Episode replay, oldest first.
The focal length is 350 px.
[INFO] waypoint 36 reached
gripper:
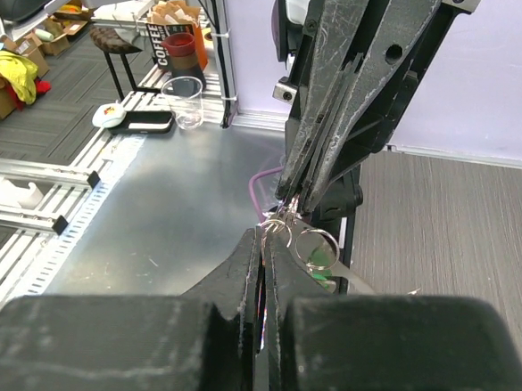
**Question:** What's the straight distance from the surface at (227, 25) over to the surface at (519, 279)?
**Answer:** 67.7 centimeters

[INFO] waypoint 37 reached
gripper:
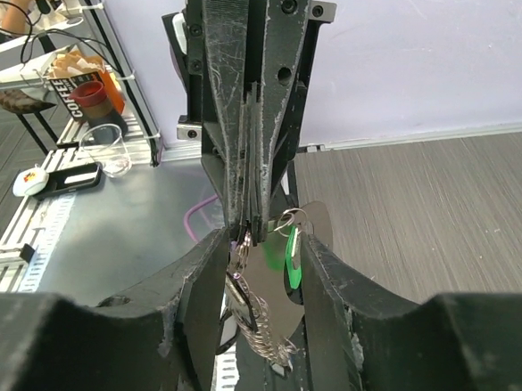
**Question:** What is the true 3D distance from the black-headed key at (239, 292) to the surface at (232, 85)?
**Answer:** 9.9 centimeters

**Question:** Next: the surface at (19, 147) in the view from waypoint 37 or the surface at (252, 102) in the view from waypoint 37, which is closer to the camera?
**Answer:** The surface at (252, 102) in the view from waypoint 37

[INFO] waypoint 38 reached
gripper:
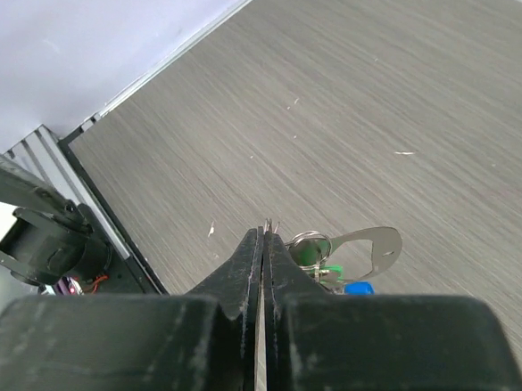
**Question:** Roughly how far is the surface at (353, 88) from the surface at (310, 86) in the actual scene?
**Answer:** 6.6 centimeters

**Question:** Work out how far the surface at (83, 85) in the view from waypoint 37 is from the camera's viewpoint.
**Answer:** 84.5 centimeters

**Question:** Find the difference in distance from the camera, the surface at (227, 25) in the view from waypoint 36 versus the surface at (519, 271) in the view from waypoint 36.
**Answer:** 13.9 centimeters

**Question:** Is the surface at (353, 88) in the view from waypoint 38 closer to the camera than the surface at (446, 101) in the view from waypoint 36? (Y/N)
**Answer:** Y

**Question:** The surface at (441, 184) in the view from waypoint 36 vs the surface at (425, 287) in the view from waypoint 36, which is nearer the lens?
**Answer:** The surface at (425, 287) in the view from waypoint 36

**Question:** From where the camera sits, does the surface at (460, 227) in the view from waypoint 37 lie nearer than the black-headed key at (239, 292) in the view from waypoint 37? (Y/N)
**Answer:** N

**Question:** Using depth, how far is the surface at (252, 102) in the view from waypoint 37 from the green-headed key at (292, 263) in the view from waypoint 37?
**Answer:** 8.7 centimeters

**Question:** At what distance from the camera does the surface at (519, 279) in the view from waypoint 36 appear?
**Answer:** 53.2 centimeters

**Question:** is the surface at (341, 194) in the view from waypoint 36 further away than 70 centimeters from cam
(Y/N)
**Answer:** N

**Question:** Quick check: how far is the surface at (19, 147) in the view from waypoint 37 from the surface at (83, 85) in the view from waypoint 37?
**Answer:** 186.5 centimeters

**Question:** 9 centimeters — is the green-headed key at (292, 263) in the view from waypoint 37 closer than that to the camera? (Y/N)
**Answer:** N

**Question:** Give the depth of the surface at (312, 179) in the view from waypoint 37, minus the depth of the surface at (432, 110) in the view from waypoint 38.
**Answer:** 21.9 centimeters

